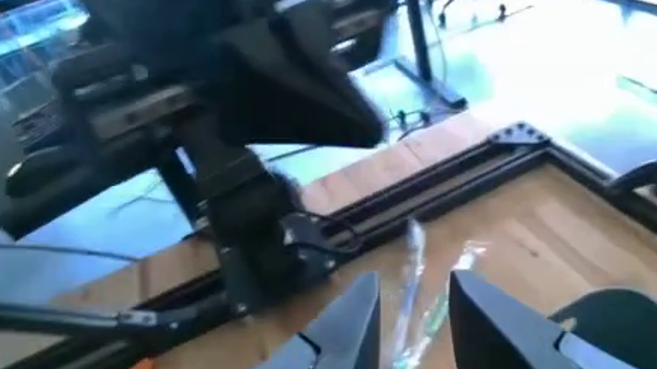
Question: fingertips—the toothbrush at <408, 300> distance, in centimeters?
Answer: 40.8 cm

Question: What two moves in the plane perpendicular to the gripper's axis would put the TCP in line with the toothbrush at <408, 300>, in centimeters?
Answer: right: 2.3 cm; down: 21.6 cm

